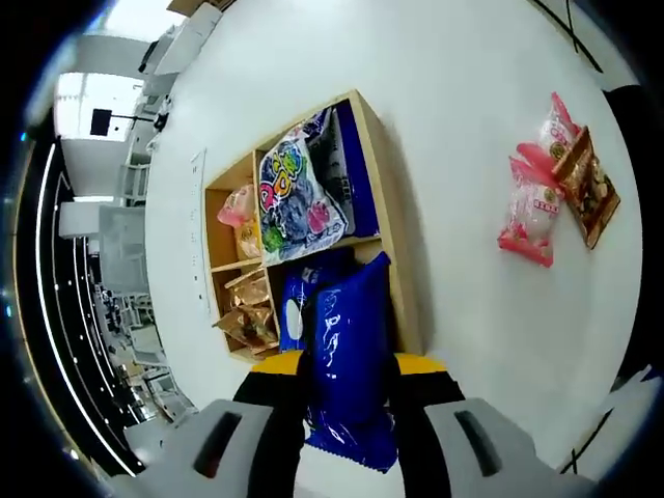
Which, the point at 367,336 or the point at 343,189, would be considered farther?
the point at 343,189

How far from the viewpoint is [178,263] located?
362 millimetres

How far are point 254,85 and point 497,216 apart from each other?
34.3 centimetres

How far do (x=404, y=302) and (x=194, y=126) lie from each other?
20.22 inches

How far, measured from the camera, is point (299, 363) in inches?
3.54

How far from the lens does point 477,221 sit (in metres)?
0.131

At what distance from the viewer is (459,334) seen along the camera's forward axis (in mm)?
140

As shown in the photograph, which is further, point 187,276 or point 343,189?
point 187,276

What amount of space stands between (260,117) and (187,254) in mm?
283

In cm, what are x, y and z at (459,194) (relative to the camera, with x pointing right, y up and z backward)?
(8.1, 4.1, -13.6)

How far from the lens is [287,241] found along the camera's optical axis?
0.450ft

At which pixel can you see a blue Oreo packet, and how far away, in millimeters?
(351, 363), 87 millimeters

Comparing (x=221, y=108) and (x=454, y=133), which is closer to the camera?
(x=454, y=133)

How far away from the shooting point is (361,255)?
0.163 meters

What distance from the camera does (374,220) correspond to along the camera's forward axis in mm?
121

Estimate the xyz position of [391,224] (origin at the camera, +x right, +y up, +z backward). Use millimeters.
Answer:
(26, 15, -120)

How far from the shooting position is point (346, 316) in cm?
9.7

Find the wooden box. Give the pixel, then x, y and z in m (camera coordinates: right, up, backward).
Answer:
[389, 245], at (0.024, 0.004, -0.116)
